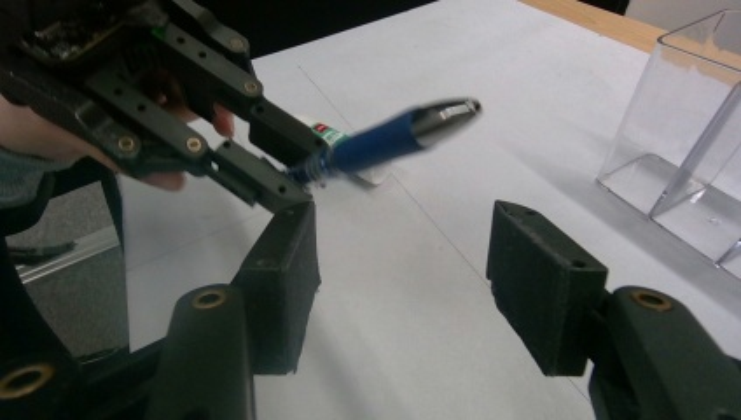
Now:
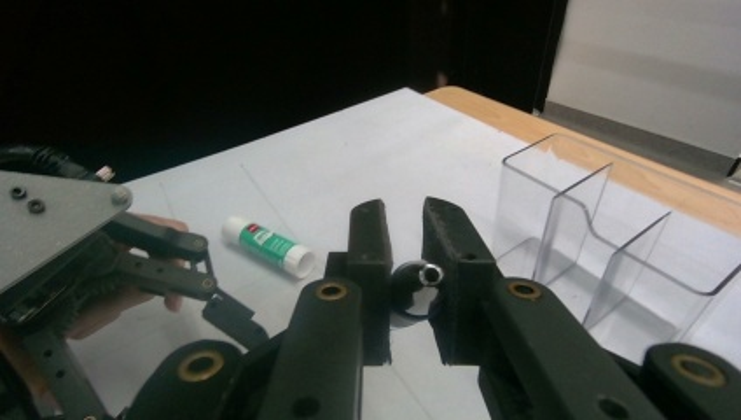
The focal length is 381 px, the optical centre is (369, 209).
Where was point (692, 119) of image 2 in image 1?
out of view
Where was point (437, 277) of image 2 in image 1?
on the gripper
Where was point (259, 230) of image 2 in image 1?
[328, 130]
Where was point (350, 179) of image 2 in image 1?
[423, 83]
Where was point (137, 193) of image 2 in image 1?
hidden
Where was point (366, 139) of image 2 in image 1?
[439, 41]
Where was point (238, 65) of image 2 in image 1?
out of view
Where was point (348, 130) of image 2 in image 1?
[418, 31]
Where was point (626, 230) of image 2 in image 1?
out of view
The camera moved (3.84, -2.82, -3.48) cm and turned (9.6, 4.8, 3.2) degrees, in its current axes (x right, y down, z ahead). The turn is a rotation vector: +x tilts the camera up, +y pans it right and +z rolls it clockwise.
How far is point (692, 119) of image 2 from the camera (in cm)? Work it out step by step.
In image 1: out of view, so can't triangulate
Depth by eye ≈ 138.0 cm
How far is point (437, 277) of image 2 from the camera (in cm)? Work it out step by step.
In image 1: it moves with the camera, so can't triangulate
Depth by eye ≈ 8.1 cm
